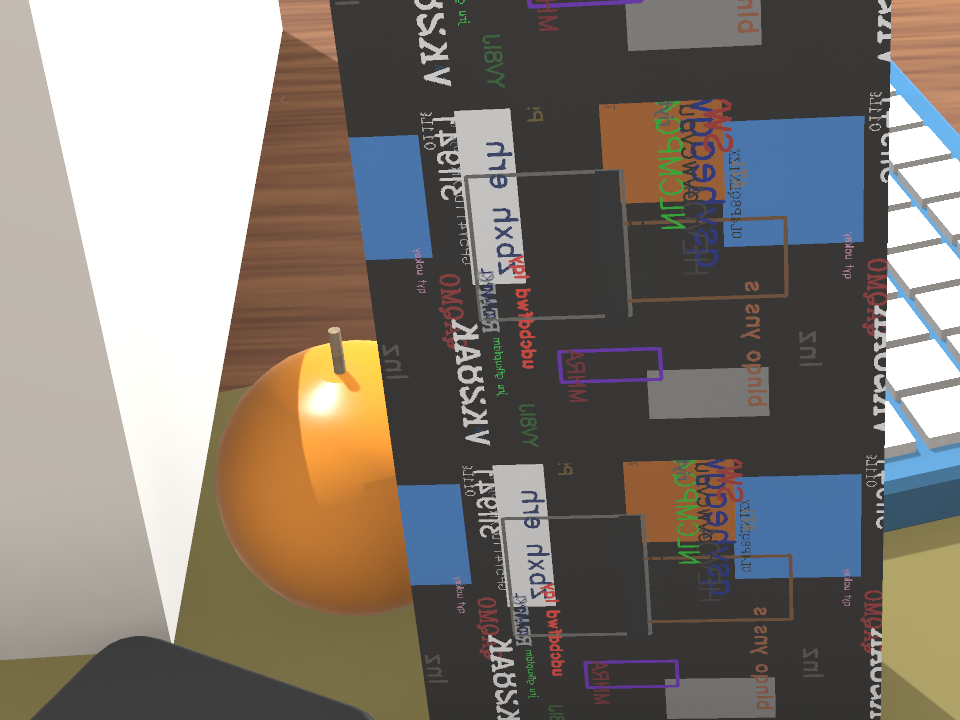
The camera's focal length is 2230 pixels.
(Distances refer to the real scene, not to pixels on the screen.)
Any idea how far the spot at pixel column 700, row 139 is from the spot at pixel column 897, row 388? 16.8 cm
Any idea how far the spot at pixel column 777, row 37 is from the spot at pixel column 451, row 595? 12.5 cm
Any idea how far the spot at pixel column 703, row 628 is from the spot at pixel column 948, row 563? 9.1 cm
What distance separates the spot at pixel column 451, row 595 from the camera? 40.7 cm
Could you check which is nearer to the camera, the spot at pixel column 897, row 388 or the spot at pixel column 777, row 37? The spot at pixel column 777, row 37
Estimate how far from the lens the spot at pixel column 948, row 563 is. 47.6 cm
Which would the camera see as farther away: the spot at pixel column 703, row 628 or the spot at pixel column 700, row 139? The spot at pixel column 703, row 628
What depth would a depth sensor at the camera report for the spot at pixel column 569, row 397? 38.0 cm
